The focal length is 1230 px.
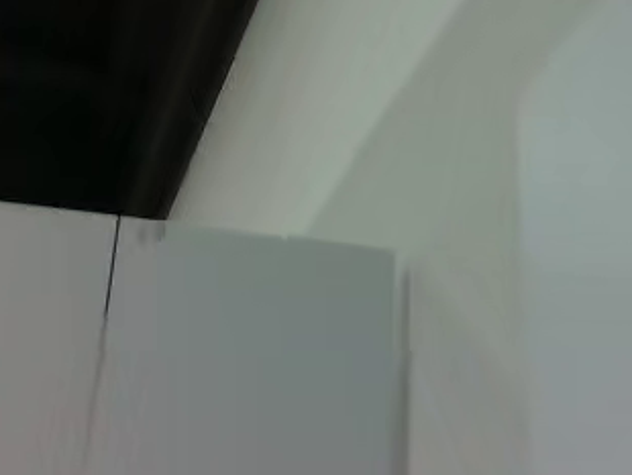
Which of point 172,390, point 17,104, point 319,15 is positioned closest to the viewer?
point 172,390

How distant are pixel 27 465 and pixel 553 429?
62.6 cm

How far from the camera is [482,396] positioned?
126.3 centimetres

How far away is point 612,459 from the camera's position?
98.4 centimetres

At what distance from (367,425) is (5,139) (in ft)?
10.180

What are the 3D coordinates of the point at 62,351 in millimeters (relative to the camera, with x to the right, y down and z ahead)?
(-290, 131, 1470)

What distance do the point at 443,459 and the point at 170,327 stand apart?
0.372m

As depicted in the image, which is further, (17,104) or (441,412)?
(17,104)

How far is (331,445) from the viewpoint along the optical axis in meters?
1.478

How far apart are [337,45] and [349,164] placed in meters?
0.290

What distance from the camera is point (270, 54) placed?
2653 millimetres

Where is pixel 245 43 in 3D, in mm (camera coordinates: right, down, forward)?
(-167, -461, 2944)

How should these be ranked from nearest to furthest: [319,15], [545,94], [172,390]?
1. [545,94]
2. [172,390]
3. [319,15]

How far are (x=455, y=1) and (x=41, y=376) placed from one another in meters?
0.682

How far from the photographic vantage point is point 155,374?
147.6 centimetres

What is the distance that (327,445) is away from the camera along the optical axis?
4.849ft

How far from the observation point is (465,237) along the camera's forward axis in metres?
1.383

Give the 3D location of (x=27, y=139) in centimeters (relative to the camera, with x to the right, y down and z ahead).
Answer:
(-97.2, -33.5, 430.8)

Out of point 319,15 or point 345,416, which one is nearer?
point 345,416

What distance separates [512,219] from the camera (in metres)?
1.263

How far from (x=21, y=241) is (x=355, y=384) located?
43.2cm

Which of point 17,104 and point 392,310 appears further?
point 17,104

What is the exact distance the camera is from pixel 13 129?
4276mm
